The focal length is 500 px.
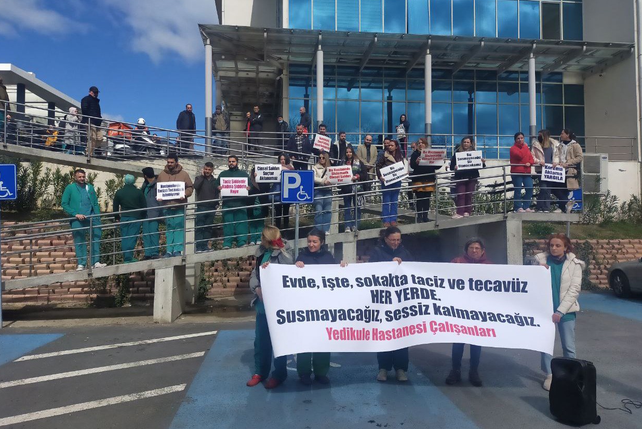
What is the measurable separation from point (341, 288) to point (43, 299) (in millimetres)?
8951

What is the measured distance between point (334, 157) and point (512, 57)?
1192 centimetres

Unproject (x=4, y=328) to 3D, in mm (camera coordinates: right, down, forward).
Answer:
(-5852, 2103, 9150)

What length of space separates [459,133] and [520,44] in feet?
14.6

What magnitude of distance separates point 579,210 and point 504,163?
29.0 ft

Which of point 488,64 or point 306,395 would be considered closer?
point 306,395

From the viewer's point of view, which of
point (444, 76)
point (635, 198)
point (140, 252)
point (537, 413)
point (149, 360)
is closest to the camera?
point (537, 413)

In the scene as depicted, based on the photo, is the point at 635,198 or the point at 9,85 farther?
the point at 9,85

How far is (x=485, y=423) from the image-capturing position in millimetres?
4577

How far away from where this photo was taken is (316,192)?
35.1 ft

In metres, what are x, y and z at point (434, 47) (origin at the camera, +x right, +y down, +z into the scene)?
(4.46, -6.56, 19.50)

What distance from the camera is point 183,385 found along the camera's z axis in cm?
575

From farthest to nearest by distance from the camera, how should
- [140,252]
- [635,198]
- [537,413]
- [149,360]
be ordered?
[635,198] → [140,252] → [149,360] → [537,413]

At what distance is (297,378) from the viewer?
5.91m

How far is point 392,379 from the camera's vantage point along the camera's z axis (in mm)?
5847

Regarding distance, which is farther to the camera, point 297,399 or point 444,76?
point 444,76

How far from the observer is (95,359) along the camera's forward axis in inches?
272

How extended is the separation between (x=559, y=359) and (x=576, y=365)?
0.63 ft

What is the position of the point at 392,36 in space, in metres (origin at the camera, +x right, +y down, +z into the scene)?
(2.70, -6.68, 18.60)

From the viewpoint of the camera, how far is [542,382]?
578cm

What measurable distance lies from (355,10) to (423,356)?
1828cm

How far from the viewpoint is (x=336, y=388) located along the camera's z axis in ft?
18.2

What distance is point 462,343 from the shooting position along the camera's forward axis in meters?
5.68
